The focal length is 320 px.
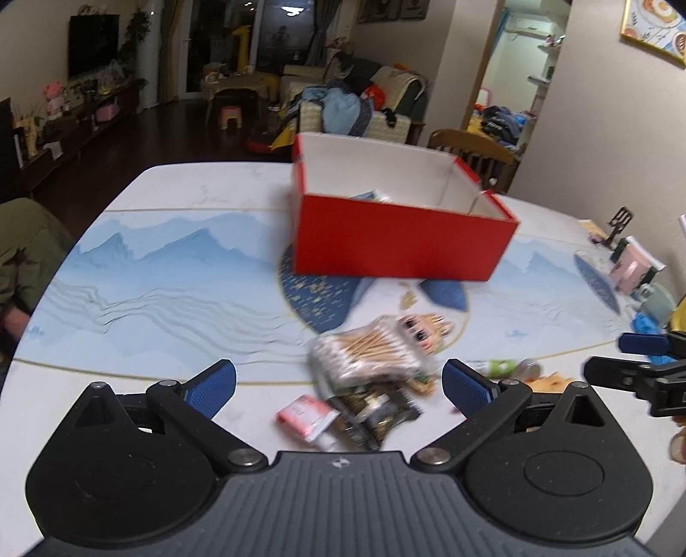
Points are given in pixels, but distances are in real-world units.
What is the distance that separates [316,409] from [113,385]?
189 mm

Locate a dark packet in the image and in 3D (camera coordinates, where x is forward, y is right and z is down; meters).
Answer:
[373, 414], at (0.230, 0.026, 0.098)

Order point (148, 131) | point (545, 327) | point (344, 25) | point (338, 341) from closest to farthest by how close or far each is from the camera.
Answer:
point (338, 341) → point (545, 327) → point (148, 131) → point (344, 25)

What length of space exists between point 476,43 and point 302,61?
3.17m

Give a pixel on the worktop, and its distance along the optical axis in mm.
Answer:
(172,274), 346 mm

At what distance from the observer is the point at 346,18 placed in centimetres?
339.0

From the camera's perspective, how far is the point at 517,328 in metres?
0.38

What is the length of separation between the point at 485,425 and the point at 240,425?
22.1cm

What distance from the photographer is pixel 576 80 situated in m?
0.77

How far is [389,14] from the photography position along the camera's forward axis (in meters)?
2.26

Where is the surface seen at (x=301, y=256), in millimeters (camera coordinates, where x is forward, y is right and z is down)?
(361, -43, -33)

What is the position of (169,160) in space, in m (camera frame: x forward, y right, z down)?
(2.178, -1.361, -0.997)

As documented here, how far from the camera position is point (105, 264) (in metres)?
0.34

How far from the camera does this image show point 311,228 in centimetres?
33.6

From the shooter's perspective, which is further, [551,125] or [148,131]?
[148,131]

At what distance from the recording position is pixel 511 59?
3355 millimetres

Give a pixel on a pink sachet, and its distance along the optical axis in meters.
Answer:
[307, 416], 0.228 meters

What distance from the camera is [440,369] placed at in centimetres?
30.1

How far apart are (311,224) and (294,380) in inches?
6.25

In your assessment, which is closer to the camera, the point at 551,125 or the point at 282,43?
the point at 551,125
